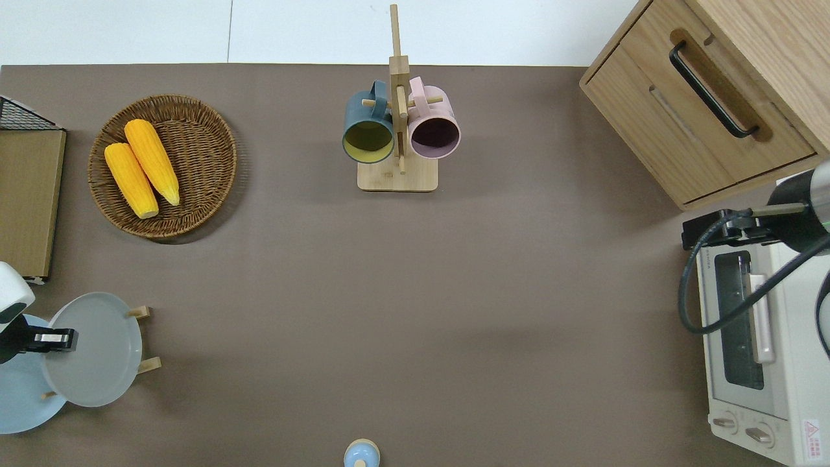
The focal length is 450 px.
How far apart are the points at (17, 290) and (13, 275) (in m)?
0.022
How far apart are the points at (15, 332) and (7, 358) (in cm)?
3.5
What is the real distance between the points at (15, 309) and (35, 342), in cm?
9.4
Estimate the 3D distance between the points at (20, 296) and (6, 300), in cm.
1.3
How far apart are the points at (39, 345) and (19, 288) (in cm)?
11.5
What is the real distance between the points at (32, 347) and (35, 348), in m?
0.004
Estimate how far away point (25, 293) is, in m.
0.529
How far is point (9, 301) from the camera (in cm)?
51.9
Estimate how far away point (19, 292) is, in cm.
52.6
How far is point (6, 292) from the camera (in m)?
0.521
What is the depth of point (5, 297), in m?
0.519
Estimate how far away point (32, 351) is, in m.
0.613
